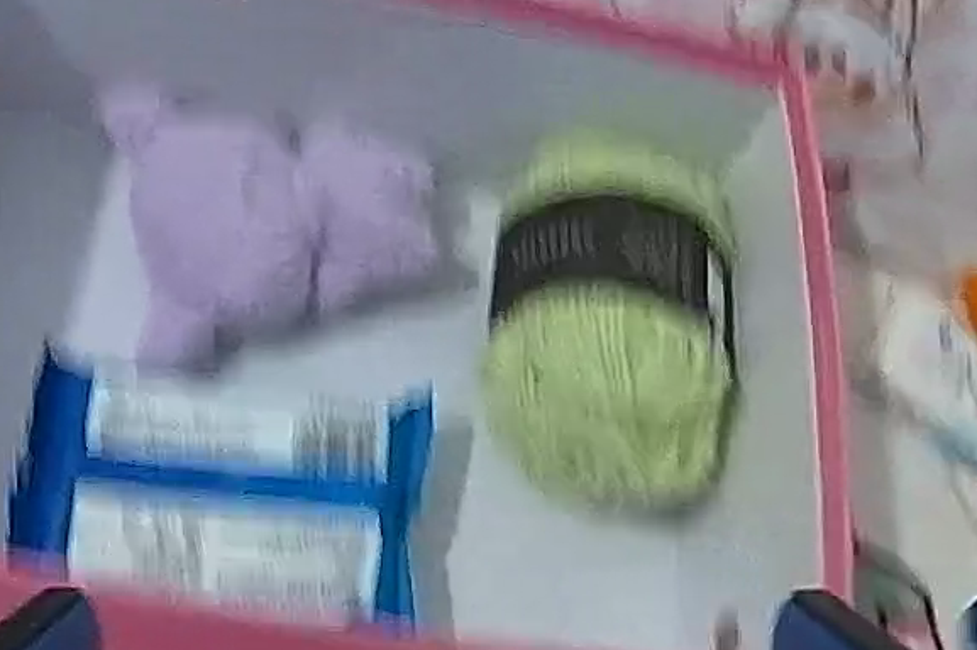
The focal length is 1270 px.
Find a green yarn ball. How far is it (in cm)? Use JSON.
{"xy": [615, 320], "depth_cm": 37.4}
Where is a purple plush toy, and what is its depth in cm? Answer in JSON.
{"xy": [268, 244], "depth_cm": 40.3}
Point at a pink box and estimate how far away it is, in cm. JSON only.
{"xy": [242, 642], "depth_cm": 29.1}
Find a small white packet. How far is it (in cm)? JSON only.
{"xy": [962, 388], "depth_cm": 46.0}
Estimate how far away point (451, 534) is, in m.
0.41
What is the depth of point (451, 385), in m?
0.43
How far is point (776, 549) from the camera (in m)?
0.35
